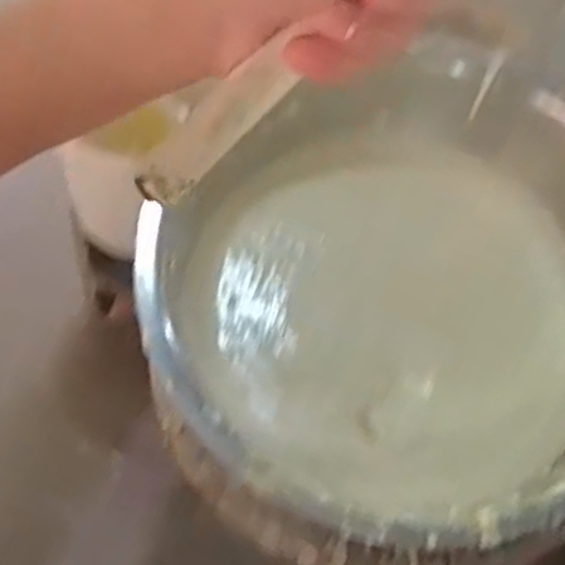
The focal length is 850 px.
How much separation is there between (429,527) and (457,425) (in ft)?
0.78

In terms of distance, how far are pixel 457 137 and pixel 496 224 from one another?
11.2 cm

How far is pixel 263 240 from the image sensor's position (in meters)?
1.04

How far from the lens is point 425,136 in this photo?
41.01 inches

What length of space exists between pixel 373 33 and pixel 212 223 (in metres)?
0.72

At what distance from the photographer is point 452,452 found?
1.01 metres

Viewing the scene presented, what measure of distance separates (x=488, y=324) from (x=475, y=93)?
0.27 m

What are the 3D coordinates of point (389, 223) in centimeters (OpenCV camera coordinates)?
(12.6, -7.3, 105.5)

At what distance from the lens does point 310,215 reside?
1.04 meters

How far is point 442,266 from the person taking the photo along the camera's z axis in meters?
1.05

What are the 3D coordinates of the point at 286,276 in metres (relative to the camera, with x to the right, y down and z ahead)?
(0.002, -0.009, 1.046)

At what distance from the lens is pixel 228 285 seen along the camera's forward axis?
40.41 inches

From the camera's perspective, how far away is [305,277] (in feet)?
3.45

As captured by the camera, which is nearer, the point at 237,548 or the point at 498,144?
the point at 498,144

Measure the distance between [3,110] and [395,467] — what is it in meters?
0.77

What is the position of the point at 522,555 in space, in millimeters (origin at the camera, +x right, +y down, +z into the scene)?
(305, 352, 1161)

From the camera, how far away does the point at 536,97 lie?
100.2 cm

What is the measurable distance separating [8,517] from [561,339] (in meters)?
1.02

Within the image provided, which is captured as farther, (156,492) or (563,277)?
(156,492)

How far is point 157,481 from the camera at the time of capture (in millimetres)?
1495

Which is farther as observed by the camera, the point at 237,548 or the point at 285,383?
the point at 237,548
